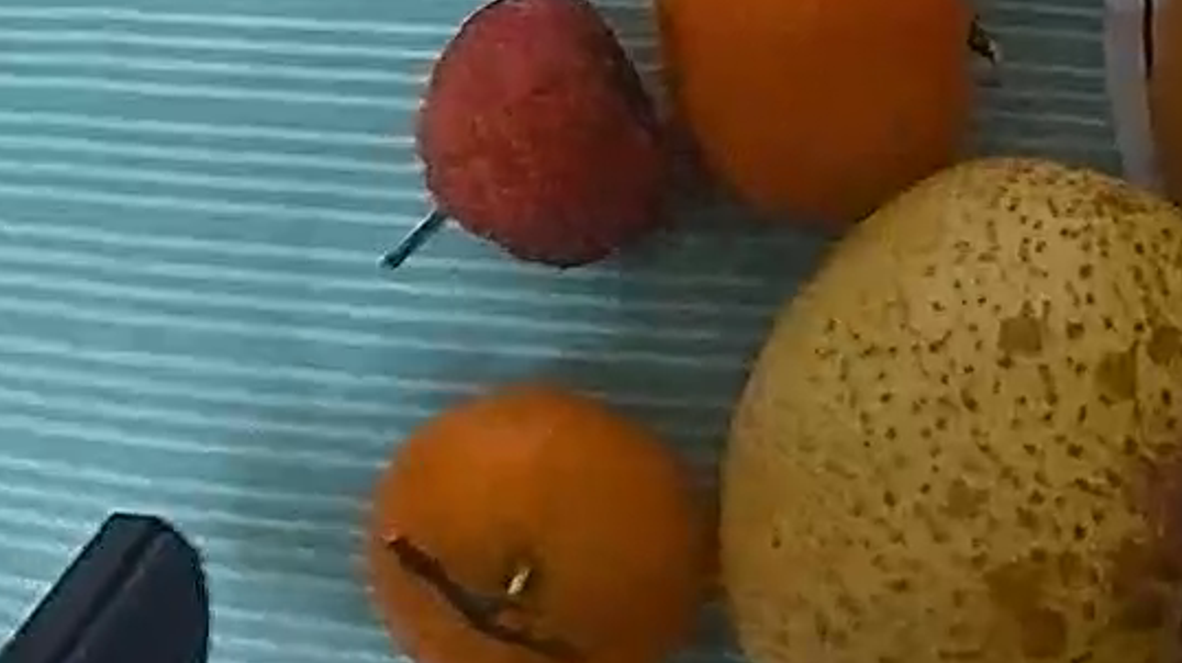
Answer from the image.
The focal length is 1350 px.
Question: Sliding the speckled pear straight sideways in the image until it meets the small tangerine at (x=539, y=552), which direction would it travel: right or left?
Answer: Left.

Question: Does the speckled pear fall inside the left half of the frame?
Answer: No.

